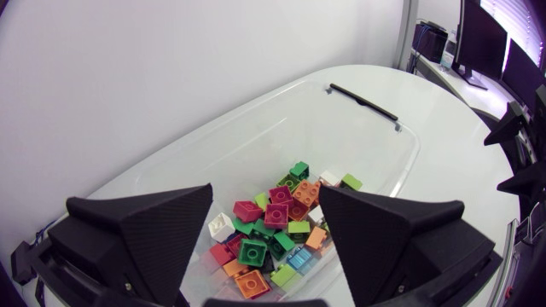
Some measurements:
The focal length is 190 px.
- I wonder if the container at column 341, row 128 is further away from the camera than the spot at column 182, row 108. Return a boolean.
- false
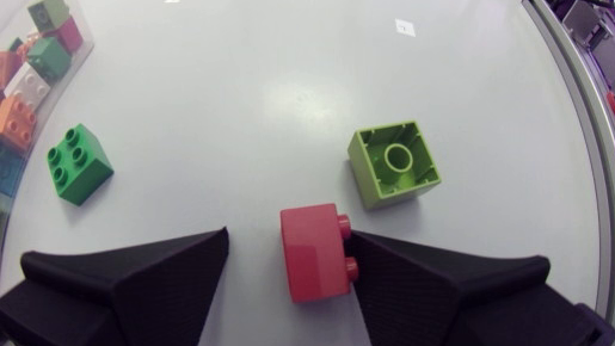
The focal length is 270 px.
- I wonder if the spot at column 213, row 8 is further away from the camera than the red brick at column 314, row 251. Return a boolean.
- true
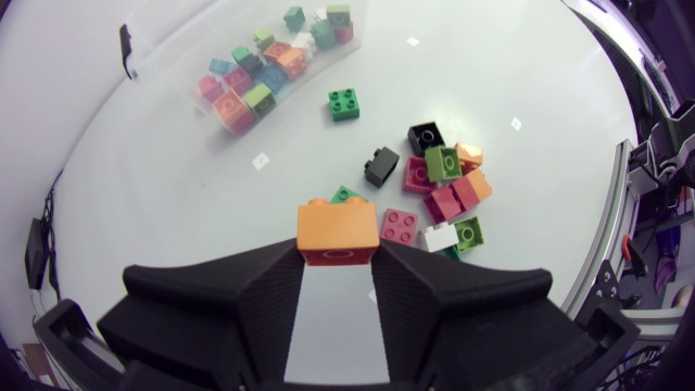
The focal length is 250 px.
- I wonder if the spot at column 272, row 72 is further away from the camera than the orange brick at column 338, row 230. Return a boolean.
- true
